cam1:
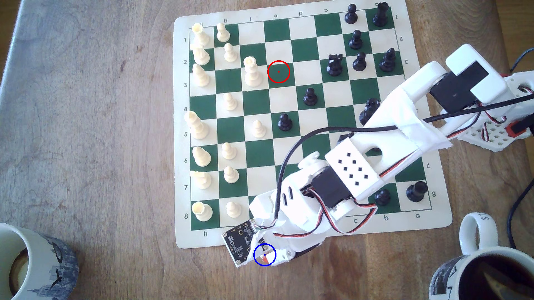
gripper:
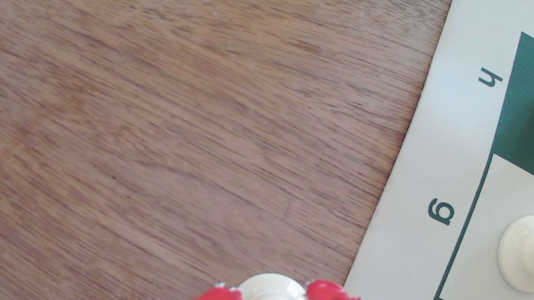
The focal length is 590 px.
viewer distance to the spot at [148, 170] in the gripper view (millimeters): 133
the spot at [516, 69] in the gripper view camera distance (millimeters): 138
